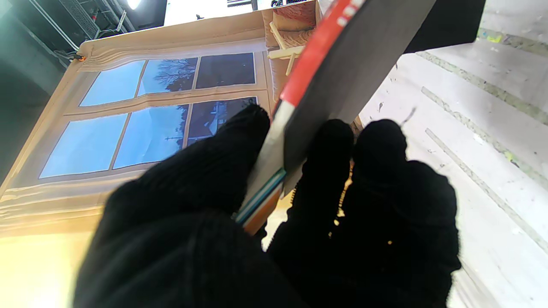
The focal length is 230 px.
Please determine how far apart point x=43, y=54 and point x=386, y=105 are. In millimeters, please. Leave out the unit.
3417
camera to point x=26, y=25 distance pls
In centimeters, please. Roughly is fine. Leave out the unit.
218
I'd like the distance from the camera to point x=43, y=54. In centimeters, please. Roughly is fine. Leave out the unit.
240
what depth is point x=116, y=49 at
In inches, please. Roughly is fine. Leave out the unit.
40
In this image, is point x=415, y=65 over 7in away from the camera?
yes
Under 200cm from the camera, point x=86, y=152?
yes
